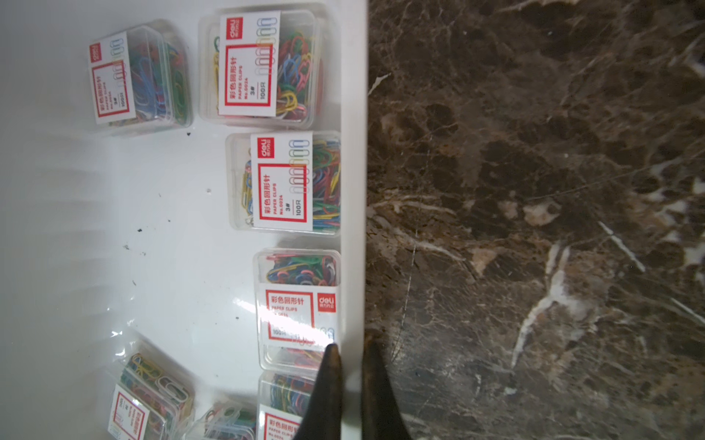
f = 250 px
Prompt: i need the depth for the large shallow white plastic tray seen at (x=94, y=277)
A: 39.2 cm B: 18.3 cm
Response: B: 18.3 cm

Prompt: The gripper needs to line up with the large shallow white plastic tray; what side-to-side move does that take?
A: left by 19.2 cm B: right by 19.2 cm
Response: A: left by 19.2 cm

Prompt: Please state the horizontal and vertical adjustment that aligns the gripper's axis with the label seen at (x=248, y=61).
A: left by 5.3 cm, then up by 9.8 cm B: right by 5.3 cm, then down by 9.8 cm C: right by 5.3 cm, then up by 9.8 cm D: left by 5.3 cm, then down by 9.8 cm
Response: A: left by 5.3 cm, then up by 9.8 cm

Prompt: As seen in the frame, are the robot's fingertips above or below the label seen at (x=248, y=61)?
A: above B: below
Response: B: below

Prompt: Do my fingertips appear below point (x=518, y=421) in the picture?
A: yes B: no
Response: B: no

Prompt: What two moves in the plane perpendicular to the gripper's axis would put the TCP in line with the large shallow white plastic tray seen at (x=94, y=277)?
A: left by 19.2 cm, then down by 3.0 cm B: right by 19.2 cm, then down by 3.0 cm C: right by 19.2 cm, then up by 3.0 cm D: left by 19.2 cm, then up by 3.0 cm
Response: A: left by 19.2 cm, then down by 3.0 cm

